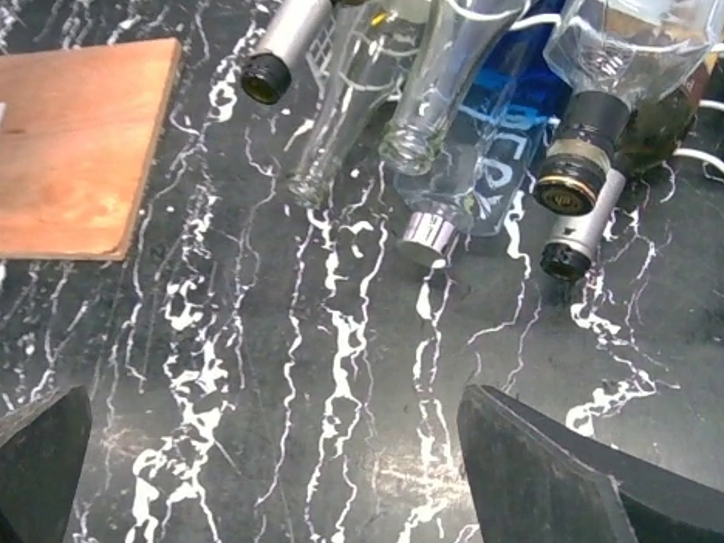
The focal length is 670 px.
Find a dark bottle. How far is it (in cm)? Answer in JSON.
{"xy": [659, 126], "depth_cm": 39.6}
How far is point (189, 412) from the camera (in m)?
0.48
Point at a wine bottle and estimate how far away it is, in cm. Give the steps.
Position in the image: (650, 6)
Edges: (558, 25), (678, 85)
Size in the image = √((678 - 558)² + (85 - 25)²) = 134 px
Actual size ≈ 6.4 cm
Depth = focal length · actual size / size in the image = 670 · 6.4 / 134 = 32.0 cm
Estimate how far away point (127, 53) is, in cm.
62.6
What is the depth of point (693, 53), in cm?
31.0
